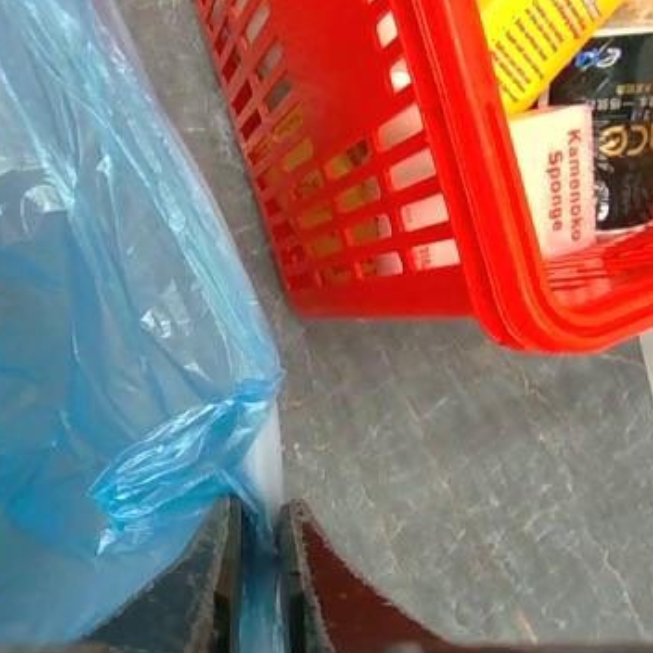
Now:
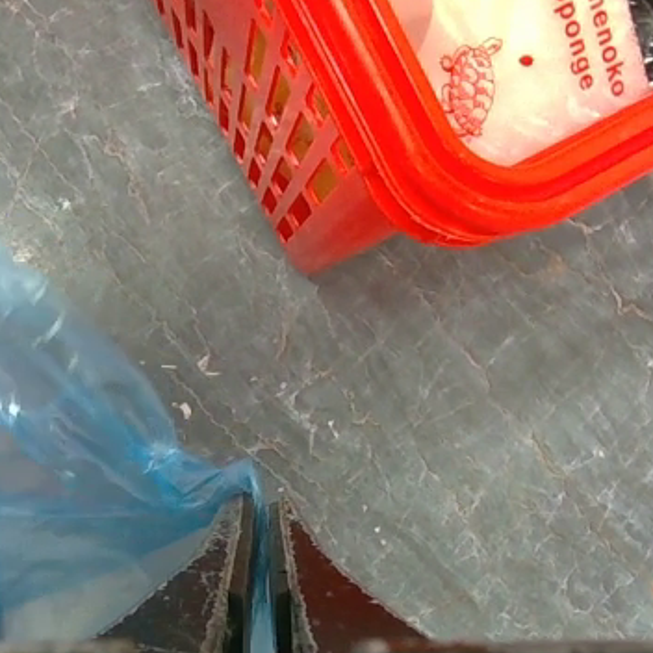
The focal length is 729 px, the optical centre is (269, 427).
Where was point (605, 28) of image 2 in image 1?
[576, 191]
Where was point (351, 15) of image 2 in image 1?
[503, 197]
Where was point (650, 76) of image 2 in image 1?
[596, 229]
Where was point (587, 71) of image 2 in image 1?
[558, 218]
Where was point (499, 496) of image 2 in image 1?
[417, 526]
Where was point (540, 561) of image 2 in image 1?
[439, 583]
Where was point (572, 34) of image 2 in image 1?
[555, 190]
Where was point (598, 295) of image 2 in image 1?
[512, 377]
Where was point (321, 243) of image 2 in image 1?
[345, 304]
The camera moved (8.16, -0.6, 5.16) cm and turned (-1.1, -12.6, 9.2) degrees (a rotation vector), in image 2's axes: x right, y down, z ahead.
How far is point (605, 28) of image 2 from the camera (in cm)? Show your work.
Same point in image 1: (576, 191)
Lens distortion: small
With the camera's turn undone = (576, 191) rotated by (1.1, 12.6, -9.2) degrees = (739, 79)
Parallax in x = 739 - 605 = 134 px
Pixels from centre = 739 - 269 = 470 px
Depth = (focal length · move right - pixels from centre · move ahead) / parallax = (729 · 8.16 - 470 · 5.16) / 134 = (5948.64 - 2425.2) / 134 = 3523.44 / 134 = 26.3 cm
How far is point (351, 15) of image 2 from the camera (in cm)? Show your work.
Same point in image 1: (503, 197)
Lens distortion: small
With the camera's turn undone = (503, 197) rotated by (1.1, 12.6, -9.2) degrees = (651, 106)
Parallax in x = 651 - 351 = 300 px
Pixels from centre = 651 - 269 = 382 px
Depth = (focal length · move right - pixels from centre · move ahead) / parallax = (729 · 8.16 - 382 · 5.16) / 300 = (5948.64 - 1971.12) / 300 = 3977.52 / 300 = 13.3 cm
